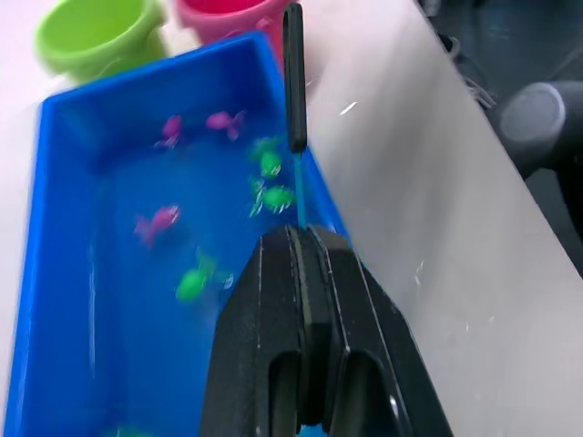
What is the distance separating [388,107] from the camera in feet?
1.131

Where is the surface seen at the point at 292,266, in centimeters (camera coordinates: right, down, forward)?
(0.1, 0.9, 6.9)

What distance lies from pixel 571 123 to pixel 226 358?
1.545ft

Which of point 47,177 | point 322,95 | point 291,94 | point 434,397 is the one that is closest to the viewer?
point 434,397

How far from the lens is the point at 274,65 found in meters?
0.268

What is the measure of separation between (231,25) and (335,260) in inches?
11.29

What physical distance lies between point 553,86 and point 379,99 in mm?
205

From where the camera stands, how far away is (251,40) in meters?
0.280

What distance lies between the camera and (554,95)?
1.257 ft

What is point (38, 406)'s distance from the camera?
17.8 centimetres

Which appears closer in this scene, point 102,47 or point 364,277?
point 364,277

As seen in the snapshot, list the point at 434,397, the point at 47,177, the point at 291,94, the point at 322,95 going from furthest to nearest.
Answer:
1. the point at 322,95
2. the point at 47,177
3. the point at 291,94
4. the point at 434,397

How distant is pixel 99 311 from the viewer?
0.249 m

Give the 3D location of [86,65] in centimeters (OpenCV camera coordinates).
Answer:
(-17.0, -12.9, 29.8)

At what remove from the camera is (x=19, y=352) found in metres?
0.182

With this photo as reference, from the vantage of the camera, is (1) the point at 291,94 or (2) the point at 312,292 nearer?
(2) the point at 312,292

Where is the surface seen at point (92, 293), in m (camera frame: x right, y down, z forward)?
(-0.138, 0.053, 0.251)

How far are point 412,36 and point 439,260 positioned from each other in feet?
0.897

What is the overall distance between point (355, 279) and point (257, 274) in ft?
0.060

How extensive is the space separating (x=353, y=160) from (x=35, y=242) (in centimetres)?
24.3

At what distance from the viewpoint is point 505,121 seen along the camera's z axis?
429mm

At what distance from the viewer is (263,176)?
0.288 metres
